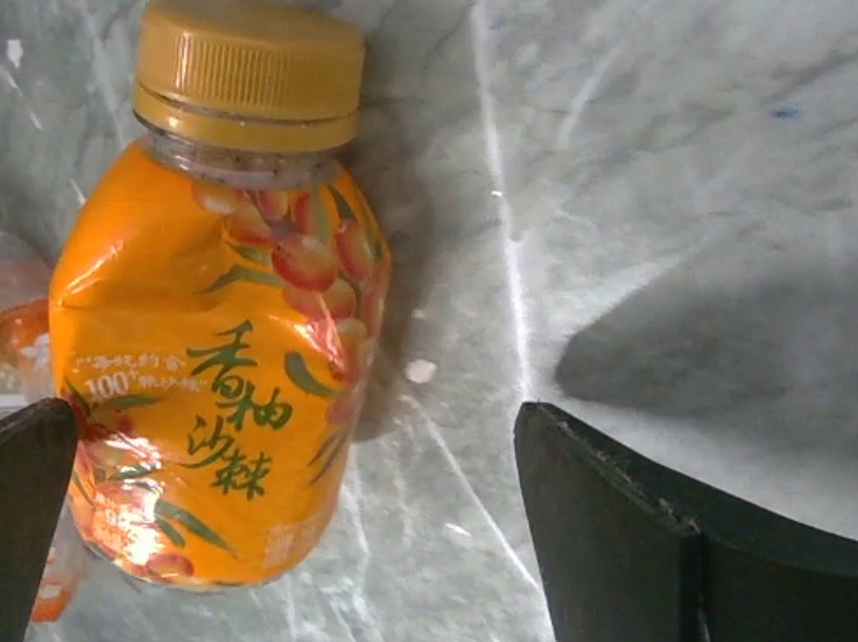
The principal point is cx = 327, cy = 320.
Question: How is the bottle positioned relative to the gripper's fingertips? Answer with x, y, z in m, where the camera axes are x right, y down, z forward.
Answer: -0.013, -0.027, -0.014

